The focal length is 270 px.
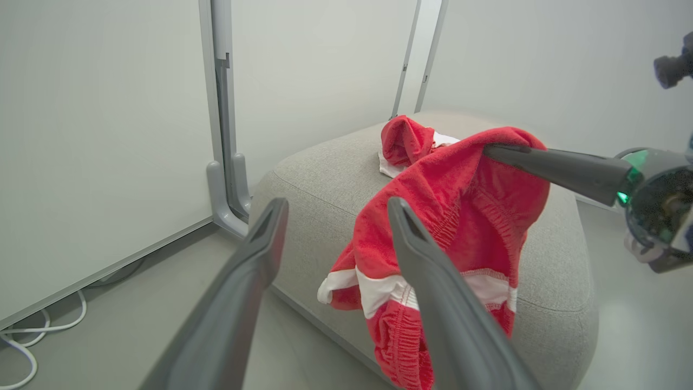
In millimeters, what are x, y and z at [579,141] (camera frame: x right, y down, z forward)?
(980, -193, 1086)

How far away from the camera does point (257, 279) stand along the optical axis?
2.91 inches

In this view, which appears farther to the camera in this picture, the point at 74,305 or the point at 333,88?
the point at 333,88

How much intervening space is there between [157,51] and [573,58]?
1366mm

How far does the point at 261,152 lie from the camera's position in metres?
0.813

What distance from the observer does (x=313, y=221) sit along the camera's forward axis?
41.2 centimetres

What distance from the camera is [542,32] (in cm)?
102.0

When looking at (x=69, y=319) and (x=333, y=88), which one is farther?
(x=333, y=88)

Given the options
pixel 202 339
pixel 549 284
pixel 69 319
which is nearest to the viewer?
pixel 202 339

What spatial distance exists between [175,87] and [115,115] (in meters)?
0.124

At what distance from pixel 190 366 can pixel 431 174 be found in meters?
0.169

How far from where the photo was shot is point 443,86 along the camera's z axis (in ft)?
4.383

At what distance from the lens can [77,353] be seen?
0.459 metres

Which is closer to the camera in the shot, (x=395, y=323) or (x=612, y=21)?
(x=395, y=323)

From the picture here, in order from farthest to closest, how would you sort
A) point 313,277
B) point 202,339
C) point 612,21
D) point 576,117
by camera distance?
point 576,117 > point 612,21 > point 313,277 > point 202,339

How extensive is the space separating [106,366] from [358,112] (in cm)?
112.5

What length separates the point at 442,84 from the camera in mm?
1333

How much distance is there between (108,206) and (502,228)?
669 mm

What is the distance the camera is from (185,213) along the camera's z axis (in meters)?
0.668

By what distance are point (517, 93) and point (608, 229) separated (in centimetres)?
68.4

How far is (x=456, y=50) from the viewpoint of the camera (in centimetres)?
123.1

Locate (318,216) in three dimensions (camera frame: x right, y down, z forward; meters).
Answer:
(-0.045, 0.046, 0.410)

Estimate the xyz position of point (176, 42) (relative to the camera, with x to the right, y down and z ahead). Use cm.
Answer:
(-33.8, -28.8, 51.0)
